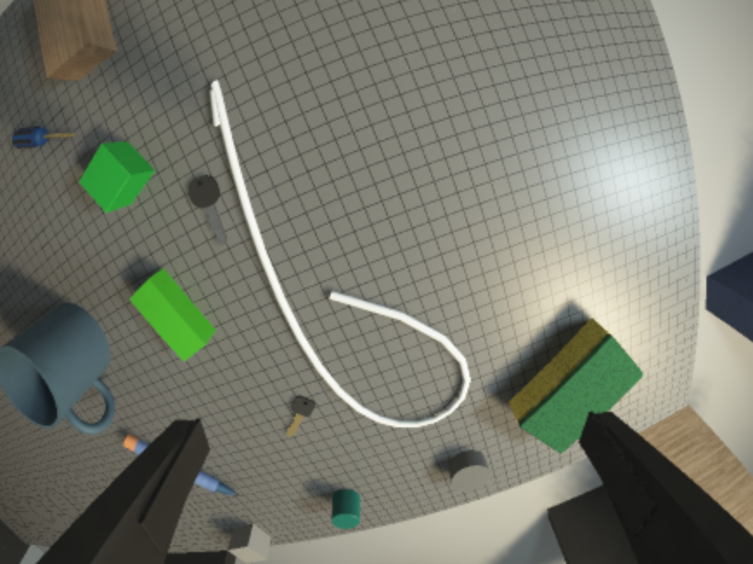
The alignment correction needed for the block near column 116, row 175 in the gripper's frame is 0.178 meters left and 0.075 meters up.
Distance from the claw tips to the key near column 300, row 412 is estimated at 0.244 meters.
Depth aside, aligning with the spot at pixel column 682, row 173 needs a move of 0.261 meters right and 0.089 meters up.
Depth-wise, along the approach, the key near column 206, row 201 lies in front of the fingers by 0.180 meters.
The end effector points straight at the cylinder near column 469, row 471 after shifting 0.086 meters right and 0.201 meters down.
To reach the cylinder near column 345, row 509, the hand has to go left.
